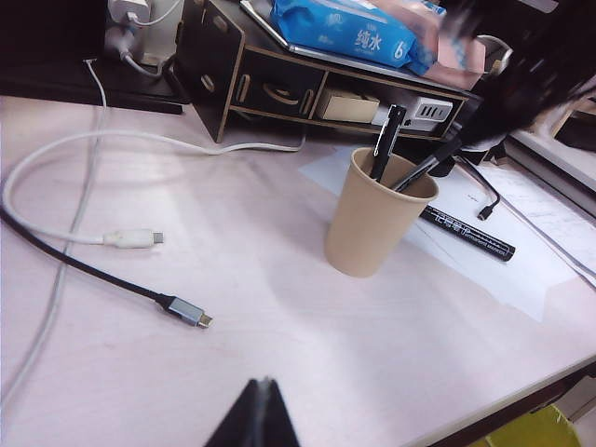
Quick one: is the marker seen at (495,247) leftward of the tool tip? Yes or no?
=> no
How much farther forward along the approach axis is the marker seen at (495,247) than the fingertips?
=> 34.4cm
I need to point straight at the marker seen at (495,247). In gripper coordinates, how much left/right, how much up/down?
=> 22.0cm right, 17.5cm down
